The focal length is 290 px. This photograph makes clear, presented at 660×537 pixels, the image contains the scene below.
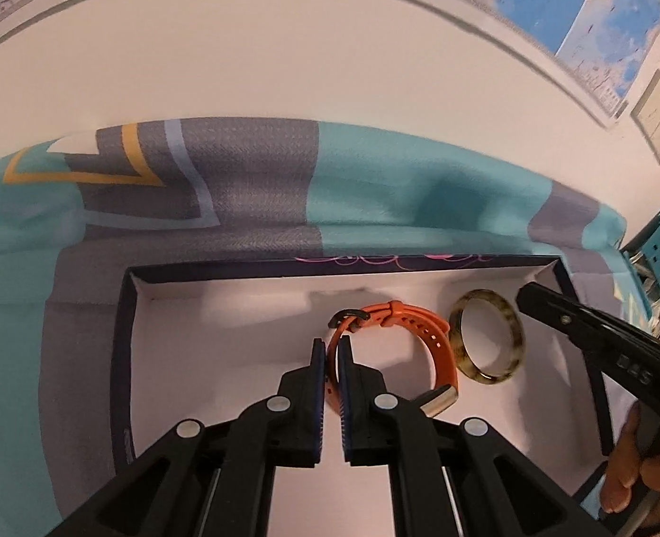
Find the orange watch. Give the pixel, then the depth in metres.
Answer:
(402, 345), 0.148 metres

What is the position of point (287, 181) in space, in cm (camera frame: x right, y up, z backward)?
(-2.7, 5.6, -18.1)

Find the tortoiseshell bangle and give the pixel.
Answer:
[487, 336]

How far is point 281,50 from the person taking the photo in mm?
125

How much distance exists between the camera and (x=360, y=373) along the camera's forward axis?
0.09 metres

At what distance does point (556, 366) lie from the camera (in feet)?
0.56

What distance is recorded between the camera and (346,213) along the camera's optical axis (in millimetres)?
211

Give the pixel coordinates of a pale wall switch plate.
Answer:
(658,117)

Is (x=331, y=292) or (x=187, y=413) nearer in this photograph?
(x=187, y=413)

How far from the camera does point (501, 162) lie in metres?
0.21

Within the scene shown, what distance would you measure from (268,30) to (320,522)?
24.2 centimetres

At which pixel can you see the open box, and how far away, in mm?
(231, 345), 128 mm

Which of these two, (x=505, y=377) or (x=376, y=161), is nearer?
(x=505, y=377)

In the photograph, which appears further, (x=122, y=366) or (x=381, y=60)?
(x=381, y=60)

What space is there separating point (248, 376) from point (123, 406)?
2.32 inches

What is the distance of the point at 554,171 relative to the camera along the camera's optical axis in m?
0.23

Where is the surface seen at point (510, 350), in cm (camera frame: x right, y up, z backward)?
(12.1, -5.4, -16.3)

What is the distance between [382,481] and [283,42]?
229 mm

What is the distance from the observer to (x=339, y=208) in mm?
207

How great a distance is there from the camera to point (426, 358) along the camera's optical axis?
14.7 centimetres

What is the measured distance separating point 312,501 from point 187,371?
0.272 feet
